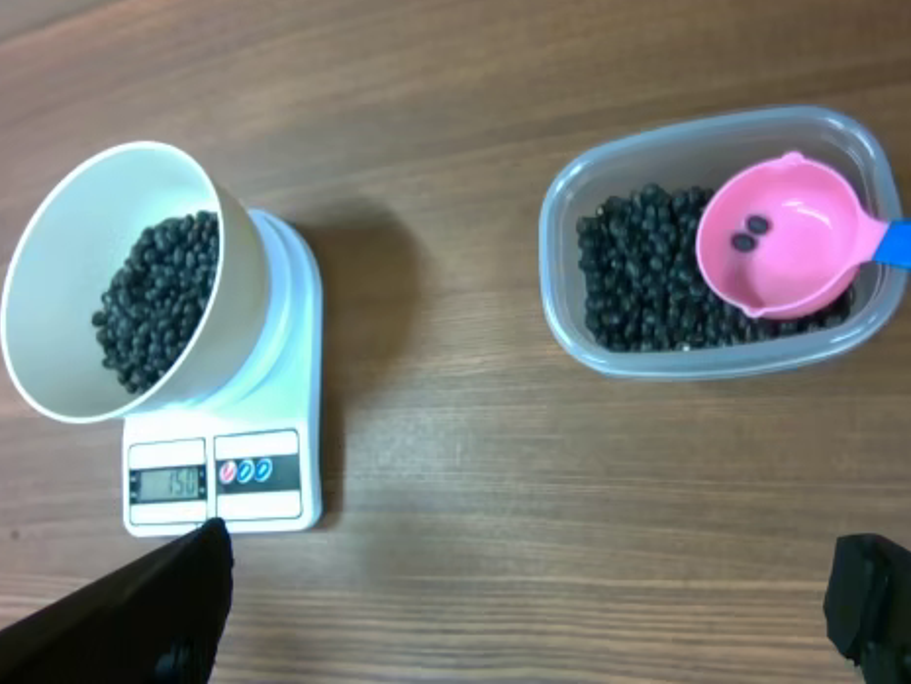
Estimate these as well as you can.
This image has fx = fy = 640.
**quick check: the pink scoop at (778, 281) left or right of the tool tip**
right

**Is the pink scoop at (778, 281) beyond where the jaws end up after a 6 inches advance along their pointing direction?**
yes

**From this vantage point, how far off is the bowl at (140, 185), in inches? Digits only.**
15.9

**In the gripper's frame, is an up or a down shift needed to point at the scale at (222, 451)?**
down

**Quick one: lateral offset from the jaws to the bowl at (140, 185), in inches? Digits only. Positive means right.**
-10.2

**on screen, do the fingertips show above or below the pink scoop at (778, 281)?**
below

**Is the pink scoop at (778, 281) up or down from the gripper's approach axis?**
down

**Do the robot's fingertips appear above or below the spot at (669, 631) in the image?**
above

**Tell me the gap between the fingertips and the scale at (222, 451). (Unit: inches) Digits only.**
14.9

